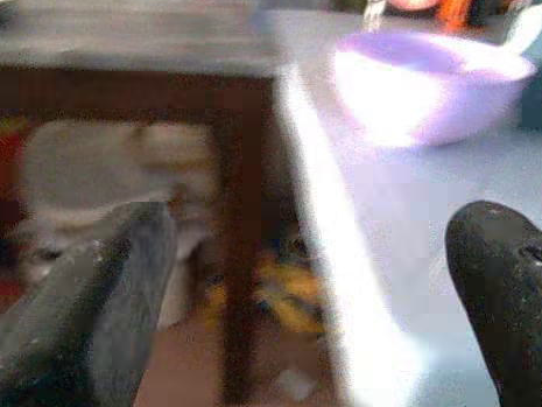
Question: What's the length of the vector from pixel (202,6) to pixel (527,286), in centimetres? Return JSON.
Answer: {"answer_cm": 76.0}

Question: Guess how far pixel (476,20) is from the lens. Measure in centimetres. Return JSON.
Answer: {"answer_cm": 75.7}

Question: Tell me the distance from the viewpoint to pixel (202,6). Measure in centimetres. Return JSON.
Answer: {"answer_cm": 74.4}

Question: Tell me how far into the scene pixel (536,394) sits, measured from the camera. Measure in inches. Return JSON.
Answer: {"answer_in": 2.6}

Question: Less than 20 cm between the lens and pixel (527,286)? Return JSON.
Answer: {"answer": true}

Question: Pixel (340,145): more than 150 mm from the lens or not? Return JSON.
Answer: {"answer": true}

